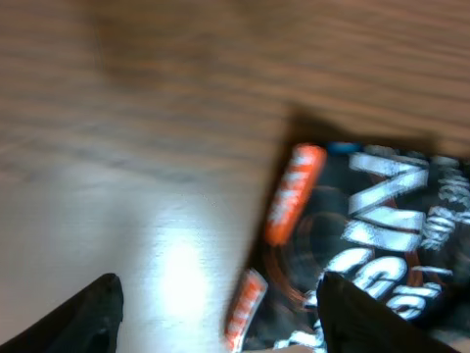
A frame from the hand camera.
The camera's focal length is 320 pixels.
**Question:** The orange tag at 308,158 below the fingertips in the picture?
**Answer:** No

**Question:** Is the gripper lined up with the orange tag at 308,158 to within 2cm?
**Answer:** No

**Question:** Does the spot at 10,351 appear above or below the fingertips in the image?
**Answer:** Below

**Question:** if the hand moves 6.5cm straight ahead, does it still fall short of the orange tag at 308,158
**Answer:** Yes

